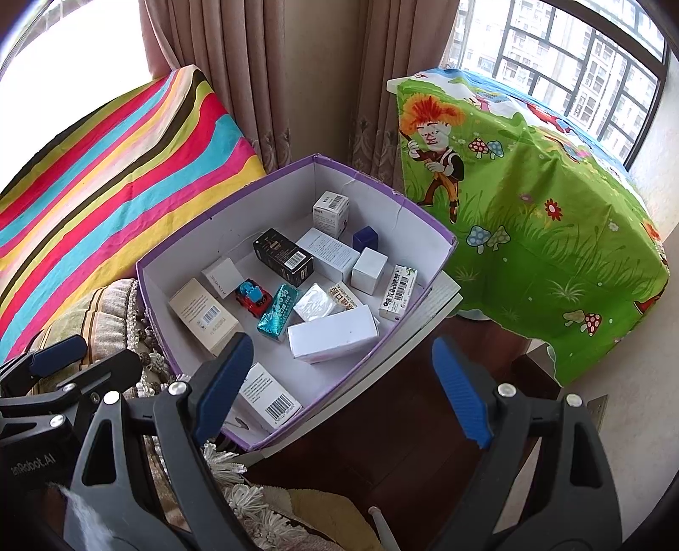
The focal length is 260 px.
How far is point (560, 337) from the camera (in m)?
0.461
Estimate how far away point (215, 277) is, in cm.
30.5
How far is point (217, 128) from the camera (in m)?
0.353
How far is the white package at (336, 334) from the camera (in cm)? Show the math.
Physical size ≈ 8.6 cm
Edge pixels: (290, 348), (374, 324)
Size in the image = √((374 − 290)² + (348 − 324)²) = 87 px
Depth = focal length × physical size / size in the image = 260 × 8.6 / 87 = 25.7 cm
